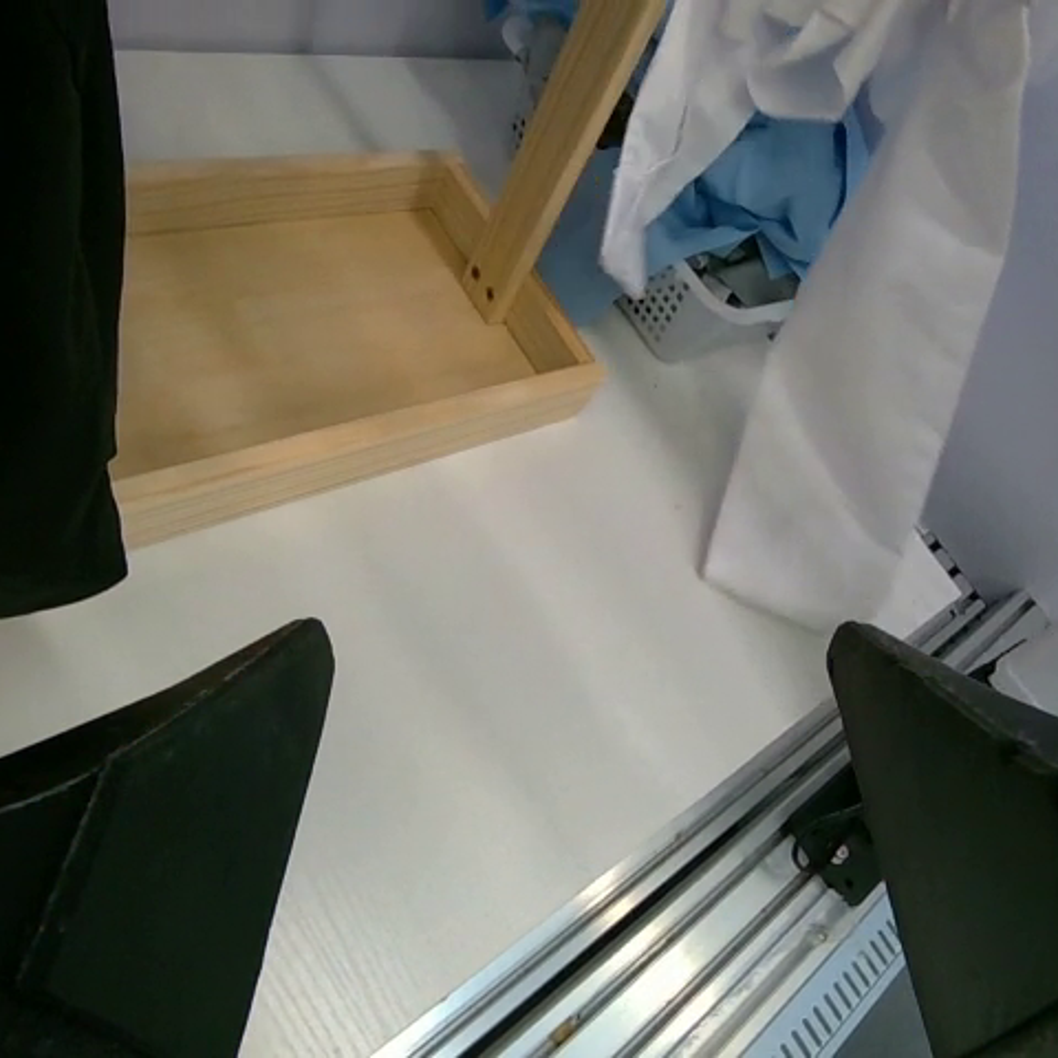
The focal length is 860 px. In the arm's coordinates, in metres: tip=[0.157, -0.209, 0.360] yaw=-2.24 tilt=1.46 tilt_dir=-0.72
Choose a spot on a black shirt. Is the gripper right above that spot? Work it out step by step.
Black shirt: at (1, 287)
Going straight down, the gripper lands at: (274, 933)
Gap right in the picture: about -0.122 m
Gap up in the picture: about 0.087 m
Picture right, in the arm's axes = (cos(yaw), sin(yaw)) = (cos(-2.24), sin(-2.24)) = (-0.620, -0.784)
Picture up, in the arm's axes = (-sin(yaw), cos(yaw)) = (0.784, -0.620)
Move = gap right * picture right + gap up * picture up = -0.122 * (-0.620, -0.784) + 0.087 * (0.784, -0.620) = (0.144, 0.042) m
New position = tip + move = (0.157, -0.209) + (0.144, 0.042) = (0.301, -0.167) m
Length of the move = sqrt(0.144^2 + 0.042^2) = 0.150 m
Lined up (within 0.02 m)? 0.150 >= 0.02, so no
